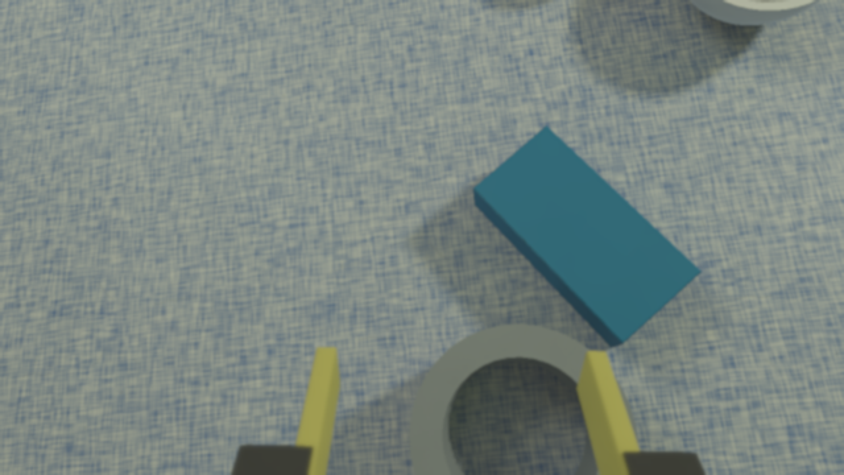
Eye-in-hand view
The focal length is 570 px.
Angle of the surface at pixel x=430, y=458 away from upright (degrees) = 90
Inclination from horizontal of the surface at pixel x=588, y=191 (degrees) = 0
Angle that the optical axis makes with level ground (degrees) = 74
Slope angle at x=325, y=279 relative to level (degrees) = 0
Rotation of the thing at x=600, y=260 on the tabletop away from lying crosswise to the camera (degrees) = 50
